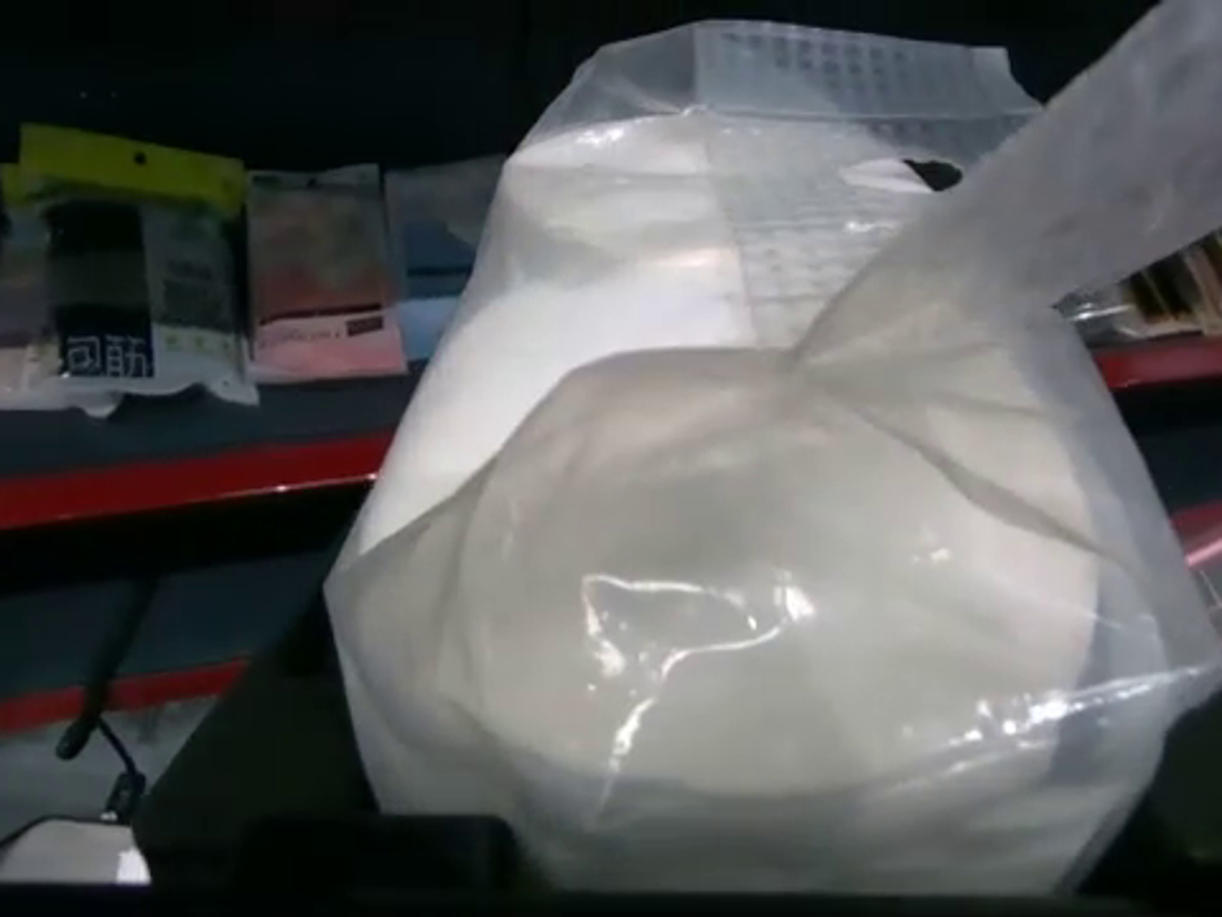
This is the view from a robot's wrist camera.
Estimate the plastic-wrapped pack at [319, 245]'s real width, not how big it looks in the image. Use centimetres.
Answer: Around 11 centimetres, I'd say.
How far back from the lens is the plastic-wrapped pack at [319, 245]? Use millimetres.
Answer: Roughly 675 millimetres from the viewpoint.
